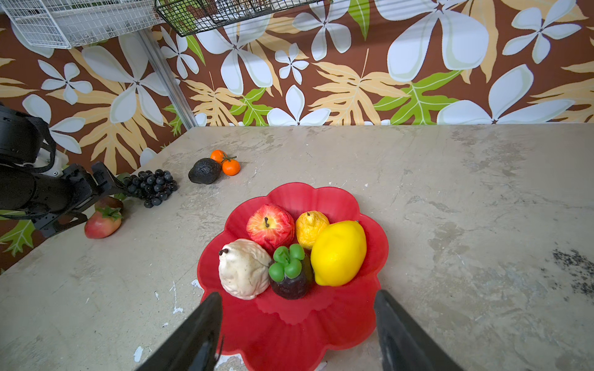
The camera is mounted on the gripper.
Taken left-right from the claw, the smooth lemon @ (x=338, y=253) is located 5 centimetres right.
With respect to the fingers, the streaked red apple @ (x=269, y=226) is located on the left.
The straight-line distance between the gripper tips and the fruit bowl @ (x=288, y=323) is 20 centimetres.
The remaining forward travel before the fingers are even with the smooth lemon @ (x=338, y=253) is 13 centimetres.
The fingertips would draw even with the dark round fruit @ (x=291, y=272) after a forward move of 12 centimetres.
The camera sees the wrinkled yellow pear @ (x=311, y=228) at a depth of 30 centimetres.
